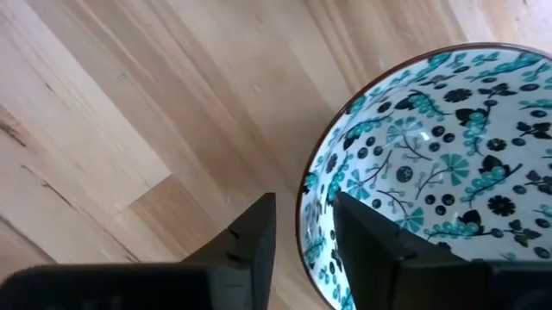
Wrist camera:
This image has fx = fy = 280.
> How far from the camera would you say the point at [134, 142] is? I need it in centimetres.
Measured from the camera, the point at [134, 142] is 14.4 cm away.
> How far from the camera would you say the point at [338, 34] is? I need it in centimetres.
Measured from the camera, the point at [338, 34] is 13.5 cm away.
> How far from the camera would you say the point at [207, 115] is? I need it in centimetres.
Measured from the camera, the point at [207, 115] is 14.2 cm away.
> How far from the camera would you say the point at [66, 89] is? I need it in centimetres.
Measured from the camera, the point at [66, 89] is 13.7 cm away.
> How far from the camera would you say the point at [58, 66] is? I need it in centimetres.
Measured from the camera, the point at [58, 66] is 13.5 cm away.
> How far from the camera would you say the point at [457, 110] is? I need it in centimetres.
Measured from the camera, the point at [457, 110] is 12.4 cm away.
